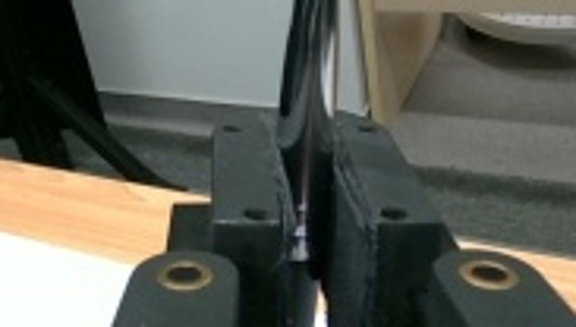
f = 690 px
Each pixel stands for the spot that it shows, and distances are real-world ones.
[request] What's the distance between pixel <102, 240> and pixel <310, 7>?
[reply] 421 mm
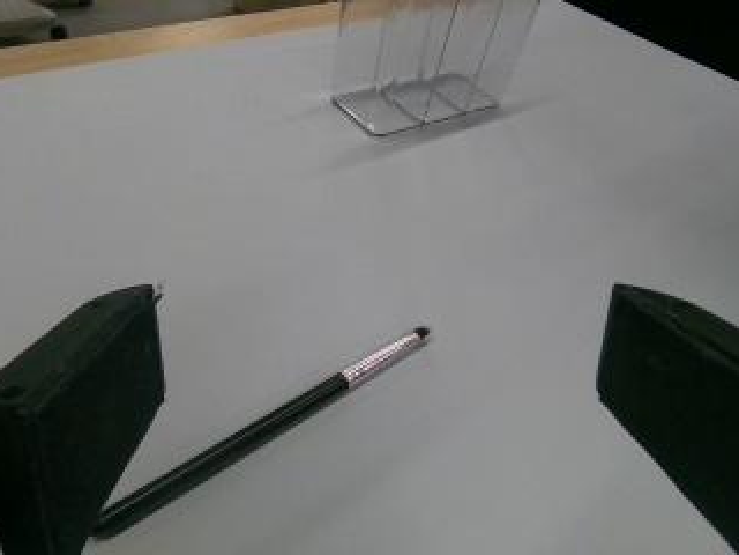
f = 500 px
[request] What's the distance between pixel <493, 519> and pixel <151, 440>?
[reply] 127 mm
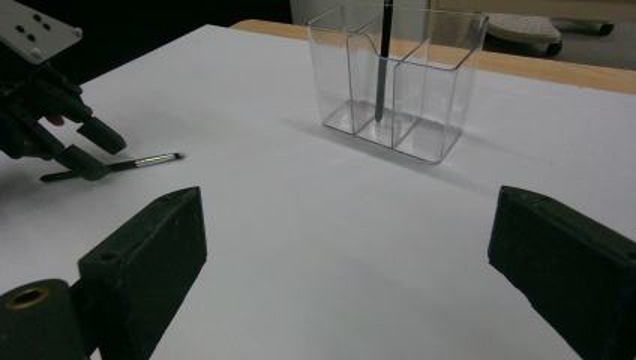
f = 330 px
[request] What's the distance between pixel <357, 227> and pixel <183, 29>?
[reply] 1465 mm
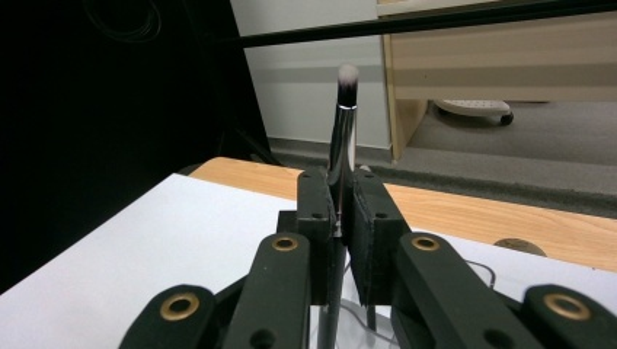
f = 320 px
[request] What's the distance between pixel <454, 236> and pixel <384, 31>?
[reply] 799 mm
